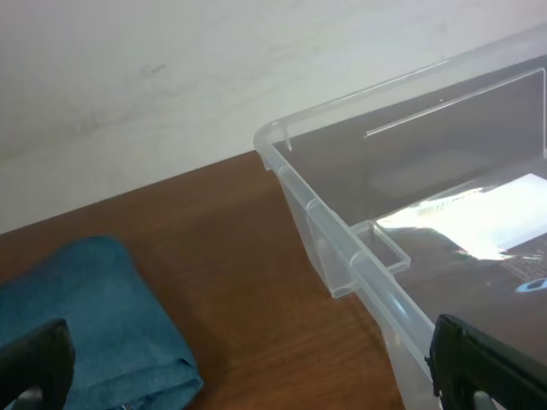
Input: How should I move, left or right, to get my gripper in line with the blue cloth @ (x=136, y=371)?
Options: left | right
Output: left
Input: To center the gripper's aim on the blue cloth @ (x=136, y=371), which vertical direction in the camera picture?
Options: up | down
Output: down
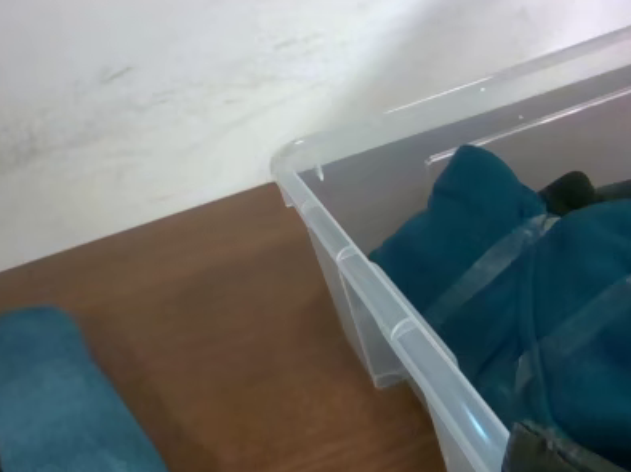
Input: How should I move, left or right, to get my gripper in line with the container @ (x=630, y=106)?
Options: left | right
Output: right
Input: To center the gripper's aim on the container @ (x=630, y=106), which vertical direction in the camera picture?
Options: down | up
Output: up
